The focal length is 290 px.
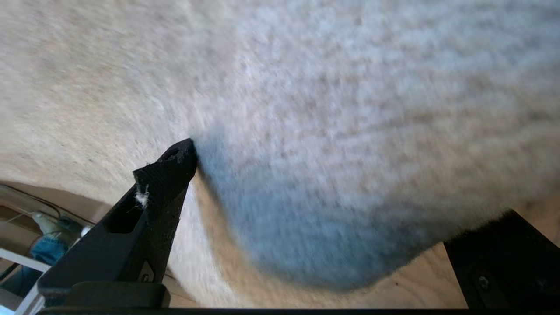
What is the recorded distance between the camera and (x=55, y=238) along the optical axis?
121.1 cm
